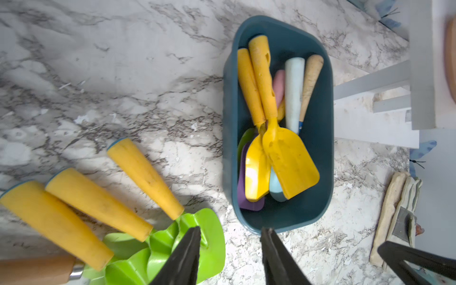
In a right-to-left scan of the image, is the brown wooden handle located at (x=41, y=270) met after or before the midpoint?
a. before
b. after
b. after

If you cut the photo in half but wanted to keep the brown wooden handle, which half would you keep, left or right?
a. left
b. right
a. left

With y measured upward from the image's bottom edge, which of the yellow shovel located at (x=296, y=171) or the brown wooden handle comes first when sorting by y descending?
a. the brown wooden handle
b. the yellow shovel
b. the yellow shovel

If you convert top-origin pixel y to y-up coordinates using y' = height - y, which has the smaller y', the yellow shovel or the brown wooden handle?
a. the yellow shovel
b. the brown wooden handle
b. the brown wooden handle

